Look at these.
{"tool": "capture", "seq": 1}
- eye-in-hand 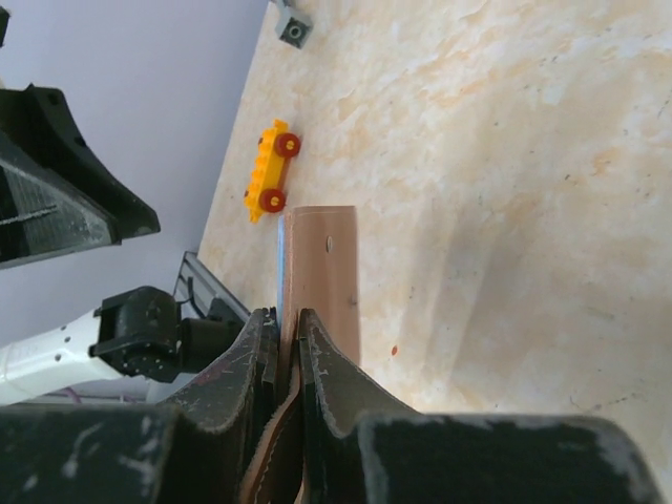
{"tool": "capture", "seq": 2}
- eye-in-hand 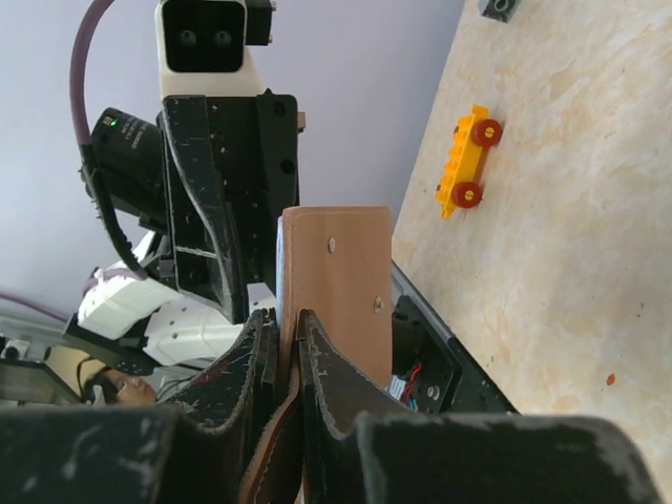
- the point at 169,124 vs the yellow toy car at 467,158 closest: point at 169,124
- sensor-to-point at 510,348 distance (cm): 37
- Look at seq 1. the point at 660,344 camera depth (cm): 20
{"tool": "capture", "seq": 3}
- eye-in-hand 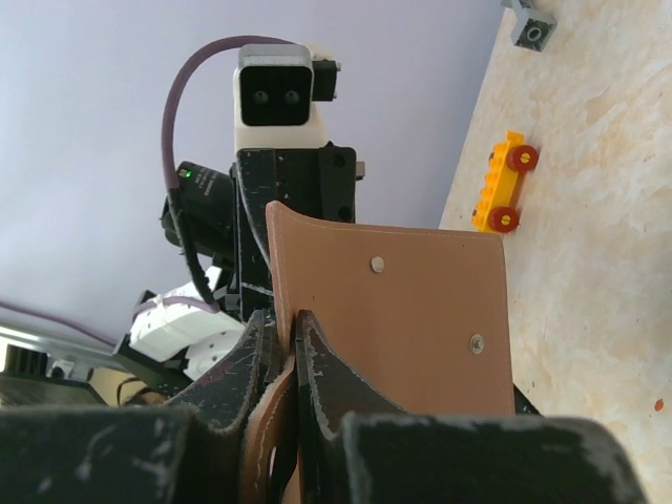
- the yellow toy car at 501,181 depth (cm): 48
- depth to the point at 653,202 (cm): 30
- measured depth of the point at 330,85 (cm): 26
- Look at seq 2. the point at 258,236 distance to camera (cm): 24
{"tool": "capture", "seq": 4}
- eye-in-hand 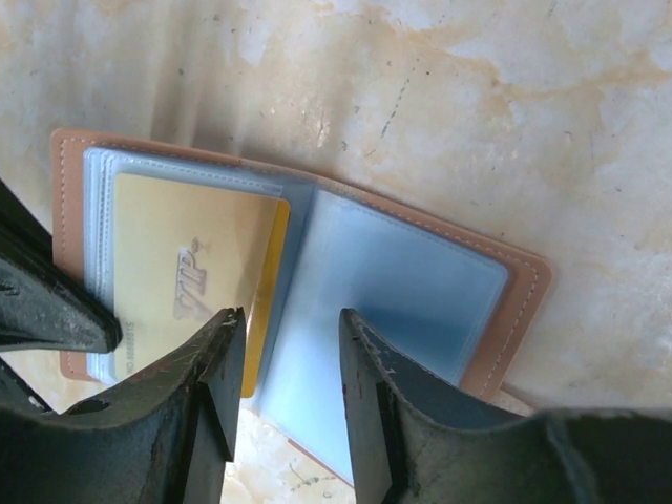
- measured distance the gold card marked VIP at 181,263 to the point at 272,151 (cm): 5
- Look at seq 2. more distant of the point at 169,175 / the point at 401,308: point at 401,308
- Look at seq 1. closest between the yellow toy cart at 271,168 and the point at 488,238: point at 488,238
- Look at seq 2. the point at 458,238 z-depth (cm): 51
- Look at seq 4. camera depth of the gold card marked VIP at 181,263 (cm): 15
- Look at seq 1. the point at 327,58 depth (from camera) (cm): 50
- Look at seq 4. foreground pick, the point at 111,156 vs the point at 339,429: point at 111,156
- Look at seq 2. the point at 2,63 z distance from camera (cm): 66
